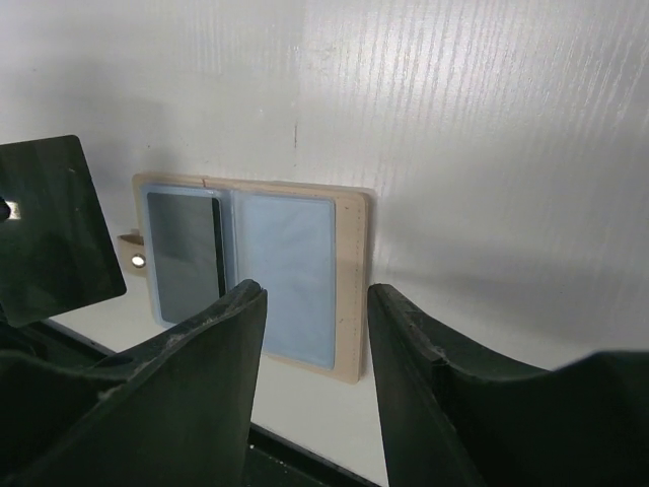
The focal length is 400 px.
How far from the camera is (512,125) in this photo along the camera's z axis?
157mm

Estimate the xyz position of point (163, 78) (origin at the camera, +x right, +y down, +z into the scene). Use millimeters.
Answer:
(-92, -94, 229)

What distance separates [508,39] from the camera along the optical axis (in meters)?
0.150

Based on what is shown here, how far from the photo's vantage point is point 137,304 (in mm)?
290

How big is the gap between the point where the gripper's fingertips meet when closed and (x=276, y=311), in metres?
0.082

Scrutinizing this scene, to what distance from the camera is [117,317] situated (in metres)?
0.306

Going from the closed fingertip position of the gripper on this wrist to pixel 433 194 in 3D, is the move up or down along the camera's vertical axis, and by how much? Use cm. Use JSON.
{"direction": "up", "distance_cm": 3.9}

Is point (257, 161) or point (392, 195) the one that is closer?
point (392, 195)

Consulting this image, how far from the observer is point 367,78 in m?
0.177

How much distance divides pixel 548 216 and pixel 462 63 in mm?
70

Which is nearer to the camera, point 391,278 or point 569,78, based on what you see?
point 569,78

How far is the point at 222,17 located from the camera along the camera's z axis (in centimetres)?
20.2

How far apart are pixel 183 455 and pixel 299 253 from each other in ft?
0.473

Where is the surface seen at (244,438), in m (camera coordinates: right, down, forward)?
(-0.022, 0.058, 0.115)

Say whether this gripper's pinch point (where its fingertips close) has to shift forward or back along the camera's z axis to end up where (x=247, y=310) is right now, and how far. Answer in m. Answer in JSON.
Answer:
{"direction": "back", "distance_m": 0.033}

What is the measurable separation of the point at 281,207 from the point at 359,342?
81mm

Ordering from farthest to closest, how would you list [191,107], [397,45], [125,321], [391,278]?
[125,321], [191,107], [391,278], [397,45]

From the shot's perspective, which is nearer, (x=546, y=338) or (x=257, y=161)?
(x=546, y=338)

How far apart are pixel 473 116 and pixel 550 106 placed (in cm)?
2.8

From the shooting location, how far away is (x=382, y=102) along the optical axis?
17.7cm

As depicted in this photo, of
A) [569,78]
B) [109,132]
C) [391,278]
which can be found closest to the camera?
[569,78]

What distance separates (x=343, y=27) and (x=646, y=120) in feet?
0.403

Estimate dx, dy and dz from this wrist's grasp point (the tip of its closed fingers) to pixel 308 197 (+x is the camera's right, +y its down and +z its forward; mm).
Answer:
(-4, -40, 49)

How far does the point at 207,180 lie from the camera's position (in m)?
0.230

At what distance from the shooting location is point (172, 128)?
9.23 inches

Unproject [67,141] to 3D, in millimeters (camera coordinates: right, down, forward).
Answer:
(-124, -48, 192)
